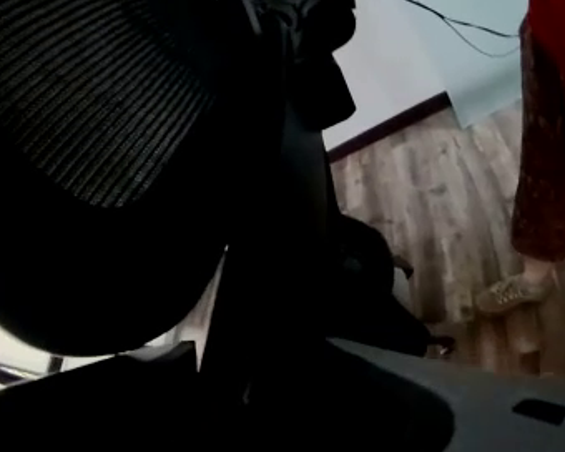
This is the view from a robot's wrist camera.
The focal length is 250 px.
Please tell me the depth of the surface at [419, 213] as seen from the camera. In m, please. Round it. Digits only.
0.98

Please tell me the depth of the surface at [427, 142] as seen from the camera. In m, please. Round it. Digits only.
1.08

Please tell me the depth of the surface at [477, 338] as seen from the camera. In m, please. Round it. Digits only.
0.65

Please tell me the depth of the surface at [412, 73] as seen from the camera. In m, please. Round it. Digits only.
0.95

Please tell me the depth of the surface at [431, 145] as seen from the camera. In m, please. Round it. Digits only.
1.06

